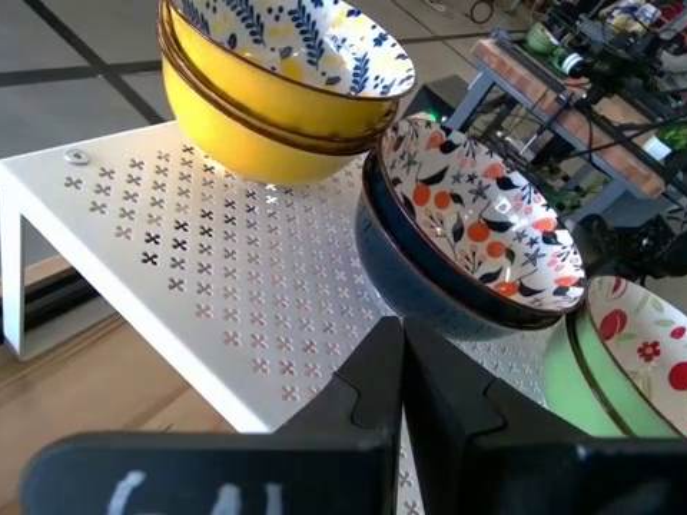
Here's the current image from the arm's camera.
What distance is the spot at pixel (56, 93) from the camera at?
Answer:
About 1793 mm from the camera.
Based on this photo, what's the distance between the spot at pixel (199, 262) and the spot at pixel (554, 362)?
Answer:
Looks like 173 mm.
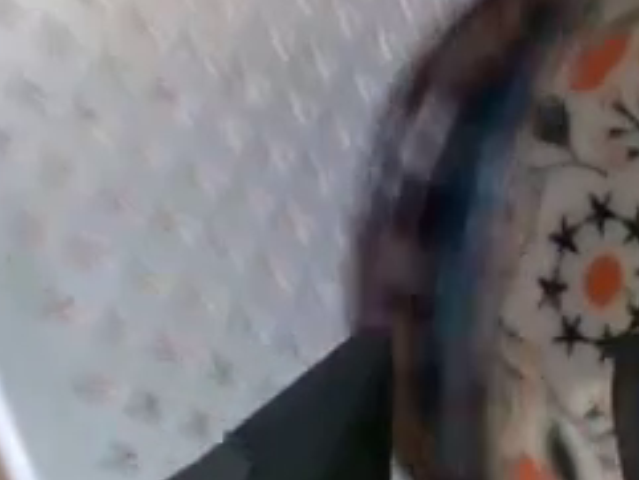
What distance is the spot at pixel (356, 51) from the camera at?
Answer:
About 190 mm from the camera.
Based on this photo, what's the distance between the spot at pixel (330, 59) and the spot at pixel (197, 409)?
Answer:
Looks like 79 mm.
